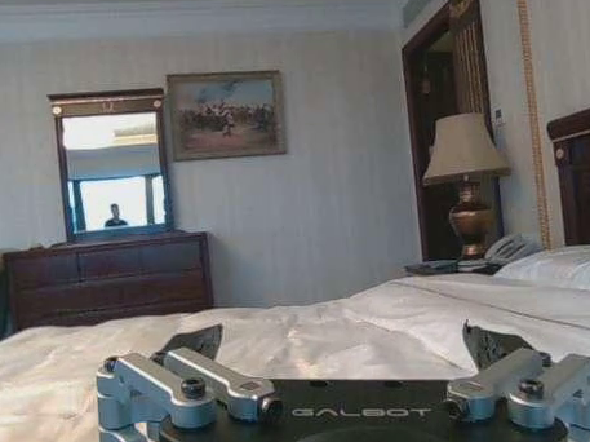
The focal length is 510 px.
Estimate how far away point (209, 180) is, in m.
3.552
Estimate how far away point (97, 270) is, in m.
2.956
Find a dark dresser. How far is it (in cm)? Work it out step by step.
Pixel: (106, 279)
Edges: (8, 292), (209, 270)
Apparent span = √((209 - 8)² + (292 - 270)²) = 202 px
True span ≈ 114.0 cm
Depth = focal length × true span / apparent span = 510 × 114.0 / 202 = 287.8 cm
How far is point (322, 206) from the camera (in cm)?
369.6
